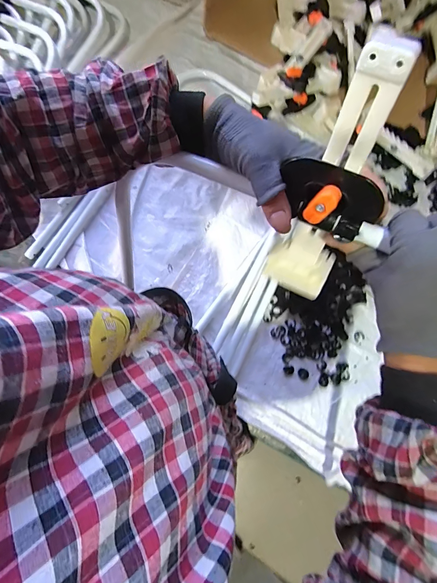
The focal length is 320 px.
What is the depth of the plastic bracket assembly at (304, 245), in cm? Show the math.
Edges: (405, 37), (288, 290)
Physical size ≈ 21.7 cm
Apparent size = √((405 - 288)² + (290 - 37)²) = 279 px
Distance from the camera = focal length · physical size / apparent size = 320 · 21.7 / 279 = 24.9 cm
